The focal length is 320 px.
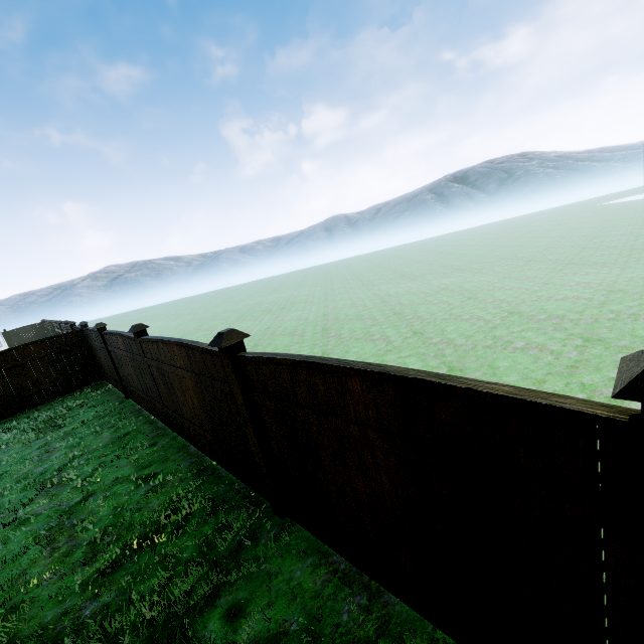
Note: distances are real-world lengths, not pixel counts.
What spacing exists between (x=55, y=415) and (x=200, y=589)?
9011 millimetres

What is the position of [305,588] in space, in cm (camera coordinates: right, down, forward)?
(-15, 237, 287)

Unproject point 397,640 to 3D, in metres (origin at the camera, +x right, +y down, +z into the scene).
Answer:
(0.55, 2.32, 2.35)

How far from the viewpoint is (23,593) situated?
3545 mm

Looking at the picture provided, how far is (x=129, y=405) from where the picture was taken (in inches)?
339

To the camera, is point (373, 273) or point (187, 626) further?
point (373, 273)

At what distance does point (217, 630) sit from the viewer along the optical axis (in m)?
2.71

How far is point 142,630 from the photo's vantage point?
285 cm

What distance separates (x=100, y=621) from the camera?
119 inches

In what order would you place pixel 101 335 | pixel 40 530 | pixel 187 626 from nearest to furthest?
pixel 187 626
pixel 40 530
pixel 101 335

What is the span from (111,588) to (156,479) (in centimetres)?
175

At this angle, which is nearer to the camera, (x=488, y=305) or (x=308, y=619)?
(x=308, y=619)

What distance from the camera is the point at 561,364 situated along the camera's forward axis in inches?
213

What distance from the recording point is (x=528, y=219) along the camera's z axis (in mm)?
39500

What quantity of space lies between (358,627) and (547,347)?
5.71 meters

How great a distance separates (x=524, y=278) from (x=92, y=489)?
14279mm

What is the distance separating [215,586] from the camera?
3078mm

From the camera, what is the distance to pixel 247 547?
342 cm

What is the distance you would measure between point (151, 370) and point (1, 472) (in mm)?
3967

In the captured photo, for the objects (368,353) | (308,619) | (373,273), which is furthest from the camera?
(373,273)

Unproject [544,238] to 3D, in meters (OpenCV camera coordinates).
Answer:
(14.77, -5.50, 21.34)

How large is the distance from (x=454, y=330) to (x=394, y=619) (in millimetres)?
6665

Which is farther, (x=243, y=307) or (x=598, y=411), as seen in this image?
(x=243, y=307)
